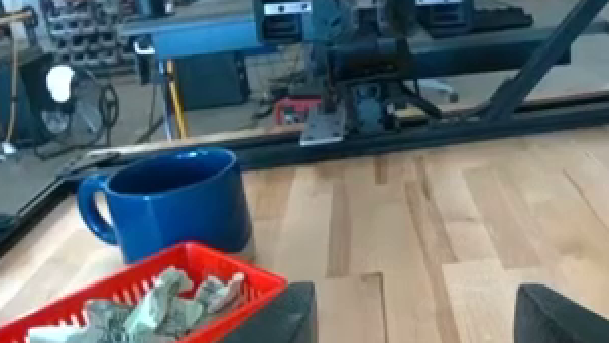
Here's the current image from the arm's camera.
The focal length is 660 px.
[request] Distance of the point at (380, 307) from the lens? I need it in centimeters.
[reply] 35.1
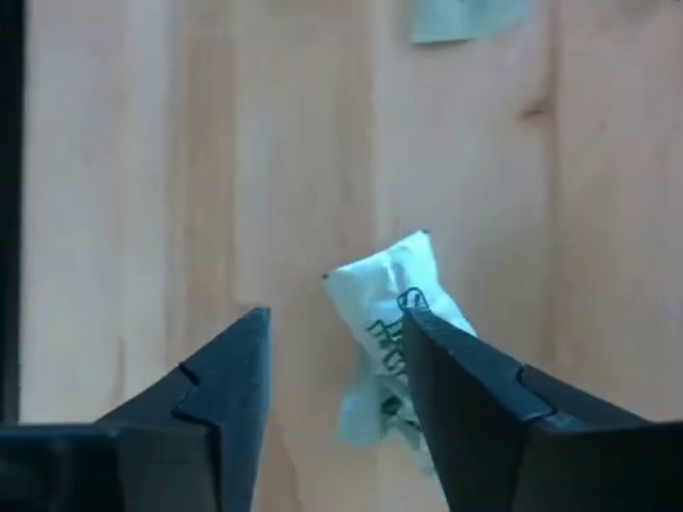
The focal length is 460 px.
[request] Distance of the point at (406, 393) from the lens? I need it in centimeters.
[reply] 11.2
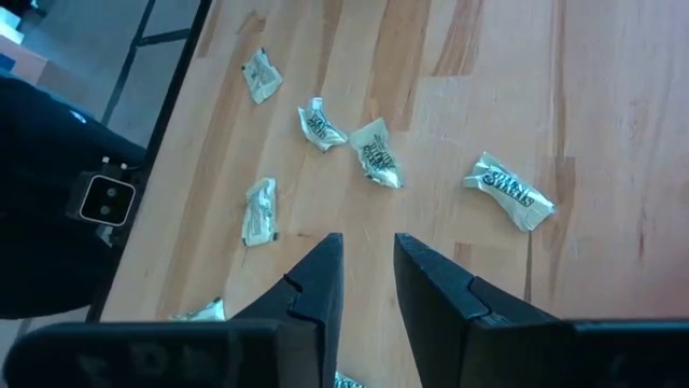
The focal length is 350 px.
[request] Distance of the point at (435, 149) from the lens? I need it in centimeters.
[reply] 25.8
